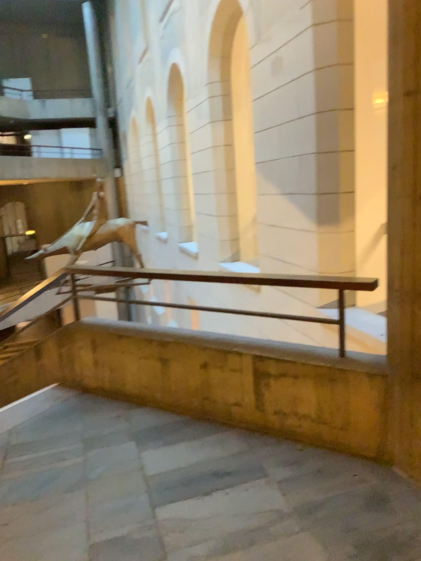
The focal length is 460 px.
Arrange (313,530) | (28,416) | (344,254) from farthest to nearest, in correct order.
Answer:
1. (344,254)
2. (28,416)
3. (313,530)

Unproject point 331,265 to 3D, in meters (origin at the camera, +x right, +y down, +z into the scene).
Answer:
(1.24, -0.09, 4.74)

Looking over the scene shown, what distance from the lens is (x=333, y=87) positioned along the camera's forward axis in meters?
4.39

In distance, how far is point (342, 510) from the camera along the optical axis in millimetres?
2078

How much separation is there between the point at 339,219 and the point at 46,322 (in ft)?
9.66

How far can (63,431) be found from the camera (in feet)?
9.76

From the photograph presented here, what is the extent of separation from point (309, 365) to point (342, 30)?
333 cm

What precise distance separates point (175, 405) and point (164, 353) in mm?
365

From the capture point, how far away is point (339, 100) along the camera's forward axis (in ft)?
14.5

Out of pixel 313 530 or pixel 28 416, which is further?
pixel 28 416

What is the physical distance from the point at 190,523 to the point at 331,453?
880mm

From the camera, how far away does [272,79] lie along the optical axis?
4.96 m

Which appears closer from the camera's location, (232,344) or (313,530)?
(313,530)

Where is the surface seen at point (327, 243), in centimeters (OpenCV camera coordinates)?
(118, -31, 470)

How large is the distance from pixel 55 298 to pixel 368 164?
3.32 metres

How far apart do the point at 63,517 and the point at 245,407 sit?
1170mm

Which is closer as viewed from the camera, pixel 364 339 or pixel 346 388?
pixel 346 388

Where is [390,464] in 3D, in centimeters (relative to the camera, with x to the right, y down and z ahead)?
(92, 97, 237)

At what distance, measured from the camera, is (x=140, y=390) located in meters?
3.33

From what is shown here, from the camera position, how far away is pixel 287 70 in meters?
4.74

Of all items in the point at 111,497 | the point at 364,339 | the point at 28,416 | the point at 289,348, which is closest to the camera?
the point at 111,497

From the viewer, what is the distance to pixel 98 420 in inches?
122

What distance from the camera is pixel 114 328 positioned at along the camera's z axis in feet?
11.1
